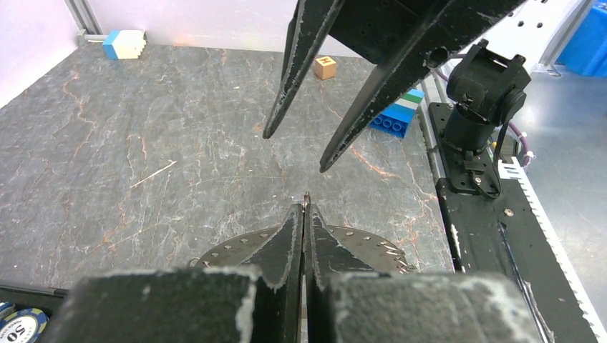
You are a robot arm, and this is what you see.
How far back is point (273, 95) relative to the desk located at (143, 143), as seen by the camera? Tell me briefly.
Answer:
That's about 0.096m.
In this photo, does point (271, 71) lie less than 0.3m from the point the shot was taken from? (yes/no)
Answer:
No
Of point (580, 306) and point (234, 130), which sits deeper in the scene? Tell me briefly.
Answer:
Point (234, 130).
I'd like to know which is nearer the camera: point (396, 145) or point (531, 51). Tell me briefly.
Answer:
Closer: point (531, 51)
Estimate how far from the lens point (515, 49) is. Tell me briefly.
Answer:
It's 0.365m away.
